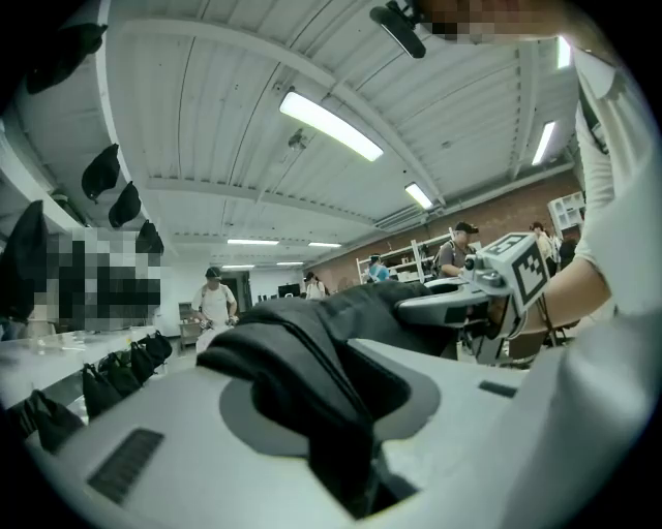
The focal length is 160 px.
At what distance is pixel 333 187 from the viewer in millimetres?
2668

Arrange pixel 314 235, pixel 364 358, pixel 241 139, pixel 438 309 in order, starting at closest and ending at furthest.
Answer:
pixel 364 358 < pixel 438 309 < pixel 241 139 < pixel 314 235

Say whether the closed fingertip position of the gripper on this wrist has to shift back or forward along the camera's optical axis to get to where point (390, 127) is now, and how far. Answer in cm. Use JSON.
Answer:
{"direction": "forward", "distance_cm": 119.2}

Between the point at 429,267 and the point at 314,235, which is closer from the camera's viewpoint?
the point at 429,267

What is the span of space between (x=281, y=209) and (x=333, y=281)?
3.01m

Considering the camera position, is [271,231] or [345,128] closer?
[345,128]

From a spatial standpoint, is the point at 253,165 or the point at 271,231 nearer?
the point at 253,165

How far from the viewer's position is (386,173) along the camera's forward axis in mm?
2398

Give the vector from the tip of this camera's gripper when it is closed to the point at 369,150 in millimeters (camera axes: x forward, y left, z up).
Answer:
(1336, -430, 1291)

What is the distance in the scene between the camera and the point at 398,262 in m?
4.32

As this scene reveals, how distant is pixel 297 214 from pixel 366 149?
2166mm

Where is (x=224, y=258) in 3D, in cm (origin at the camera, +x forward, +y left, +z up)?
(414.5, 310.5, 15.4)

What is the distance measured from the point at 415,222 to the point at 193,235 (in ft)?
18.86

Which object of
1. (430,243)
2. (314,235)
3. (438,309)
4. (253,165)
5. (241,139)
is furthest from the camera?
(314,235)

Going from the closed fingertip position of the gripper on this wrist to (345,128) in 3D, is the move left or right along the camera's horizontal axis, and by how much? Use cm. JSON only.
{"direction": "right", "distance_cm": 14.4}

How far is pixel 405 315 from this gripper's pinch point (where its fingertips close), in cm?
9.0

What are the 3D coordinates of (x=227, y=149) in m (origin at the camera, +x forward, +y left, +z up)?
(1.402, 1.210, 1.363)

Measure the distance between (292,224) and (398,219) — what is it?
9.358 ft

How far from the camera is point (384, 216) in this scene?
13.985ft

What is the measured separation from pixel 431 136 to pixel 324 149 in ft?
5.05

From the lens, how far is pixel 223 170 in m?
1.71

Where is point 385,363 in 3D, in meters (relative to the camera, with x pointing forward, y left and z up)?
(0.073, -0.030, -0.054)

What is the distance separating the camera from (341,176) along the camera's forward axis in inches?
93.59

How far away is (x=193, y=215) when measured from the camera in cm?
238.8

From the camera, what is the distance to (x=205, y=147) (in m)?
1.26

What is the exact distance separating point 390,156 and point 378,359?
2719 mm

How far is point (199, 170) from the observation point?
1542mm
